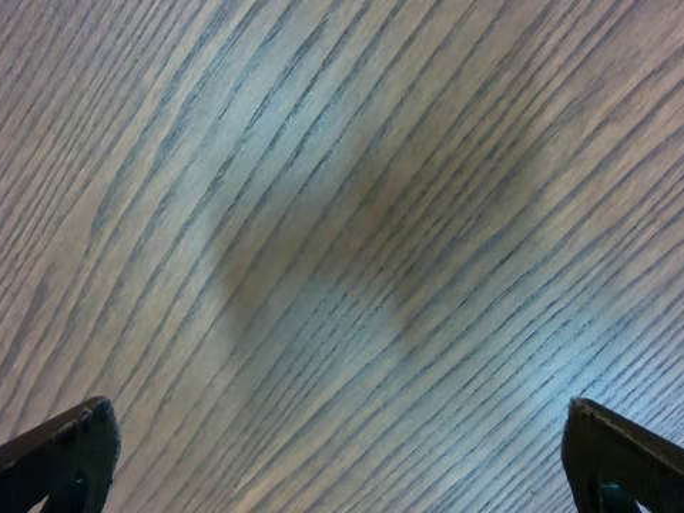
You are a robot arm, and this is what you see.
What's the depth to point (429, 67)? Use a full sentence.

The z-distance from the camera to point (429, 67) is 14.1 centimeters.

What's the depth to point (265, 307)? Use a full sentence.

The image puts point (265, 307) at a depth of 16.0 centimeters.

Distance of point (448, 227) from the lens? Use a full sentence.

The camera sees point (448, 227) at a depth of 15.2 centimeters.

